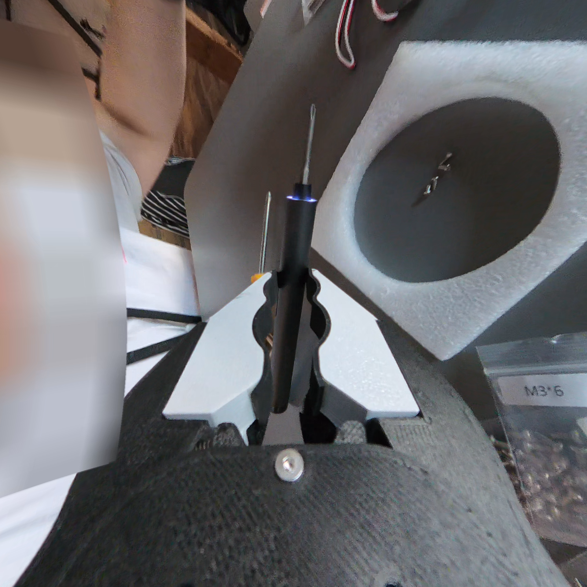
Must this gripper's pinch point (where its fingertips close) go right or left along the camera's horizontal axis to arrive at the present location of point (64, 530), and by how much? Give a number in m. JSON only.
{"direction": "left", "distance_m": 0.040}

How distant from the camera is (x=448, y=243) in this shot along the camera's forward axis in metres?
0.121

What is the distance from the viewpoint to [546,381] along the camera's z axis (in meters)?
0.088

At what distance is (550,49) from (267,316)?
0.144 metres

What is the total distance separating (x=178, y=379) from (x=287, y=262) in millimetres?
81

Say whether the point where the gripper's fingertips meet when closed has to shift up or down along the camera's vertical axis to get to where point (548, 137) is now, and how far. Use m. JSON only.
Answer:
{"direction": "up", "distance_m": 0.048}

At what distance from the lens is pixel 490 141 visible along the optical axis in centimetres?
11.1

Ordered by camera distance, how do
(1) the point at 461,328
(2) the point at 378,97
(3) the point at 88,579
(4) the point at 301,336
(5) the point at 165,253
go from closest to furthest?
1. (3) the point at 88,579
2. (1) the point at 461,328
3. (2) the point at 378,97
4. (4) the point at 301,336
5. (5) the point at 165,253

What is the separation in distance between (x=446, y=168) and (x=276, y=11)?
0.263 metres

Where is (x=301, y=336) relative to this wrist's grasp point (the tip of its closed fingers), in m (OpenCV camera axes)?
(0.008, 0.046, 0.037)

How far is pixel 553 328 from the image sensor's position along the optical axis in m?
0.093

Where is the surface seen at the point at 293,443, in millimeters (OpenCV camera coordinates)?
(0, 114, 188)

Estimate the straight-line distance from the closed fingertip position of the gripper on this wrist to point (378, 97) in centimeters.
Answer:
11.0

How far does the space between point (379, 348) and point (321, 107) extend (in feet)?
0.639

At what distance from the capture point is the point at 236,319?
0.312ft

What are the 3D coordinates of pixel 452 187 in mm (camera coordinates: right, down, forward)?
(78, -52, 121)

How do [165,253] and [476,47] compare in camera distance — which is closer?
[476,47]

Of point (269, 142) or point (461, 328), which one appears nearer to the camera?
point (461, 328)

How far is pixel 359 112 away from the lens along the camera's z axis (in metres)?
0.164

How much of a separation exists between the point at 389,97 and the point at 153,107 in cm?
27.6

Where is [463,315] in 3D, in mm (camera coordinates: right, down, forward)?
(72, 9, 103)

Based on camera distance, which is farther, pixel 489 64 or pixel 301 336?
pixel 301 336

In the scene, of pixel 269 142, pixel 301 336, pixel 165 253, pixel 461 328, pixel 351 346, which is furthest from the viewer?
pixel 165 253

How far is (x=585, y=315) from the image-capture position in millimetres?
88

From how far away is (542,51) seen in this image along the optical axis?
0.296ft

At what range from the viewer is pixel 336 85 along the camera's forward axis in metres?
0.181

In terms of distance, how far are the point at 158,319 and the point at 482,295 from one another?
0.336 m
